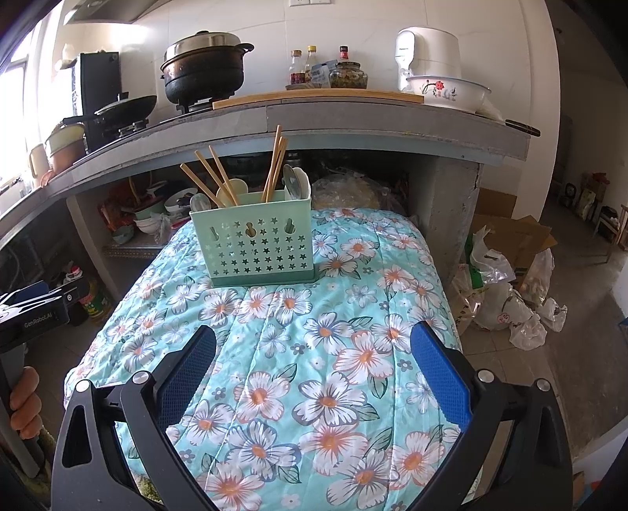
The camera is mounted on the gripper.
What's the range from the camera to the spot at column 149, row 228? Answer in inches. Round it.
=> The camera is 32 inches from the spot at column 149, row 228.
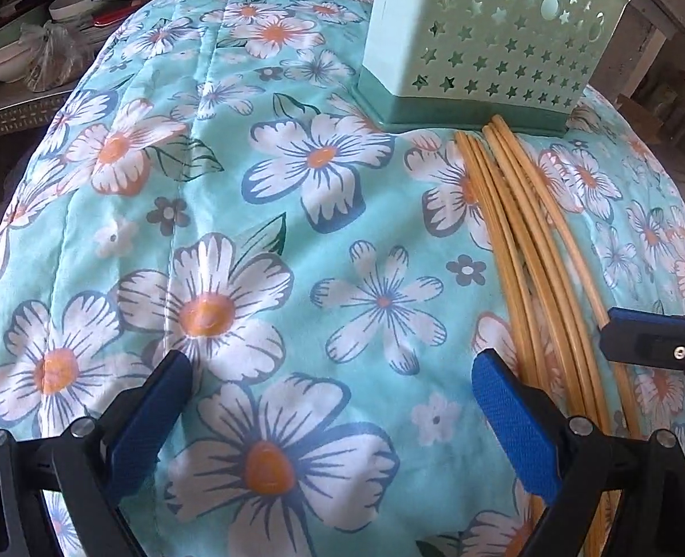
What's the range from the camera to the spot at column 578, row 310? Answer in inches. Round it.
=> The camera is 6 inches from the spot at column 578, row 310.
